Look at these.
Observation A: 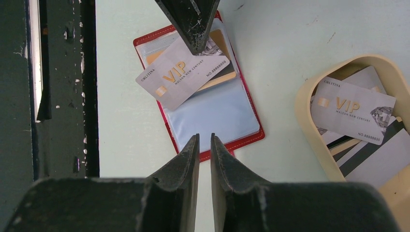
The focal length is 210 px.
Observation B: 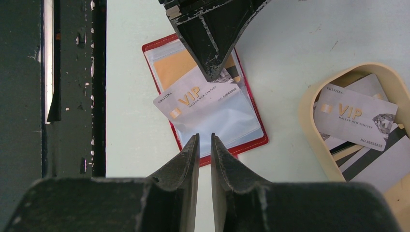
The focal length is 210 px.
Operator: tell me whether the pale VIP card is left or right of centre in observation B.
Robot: Right.
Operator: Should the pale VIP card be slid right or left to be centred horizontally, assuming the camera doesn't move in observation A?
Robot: Left.
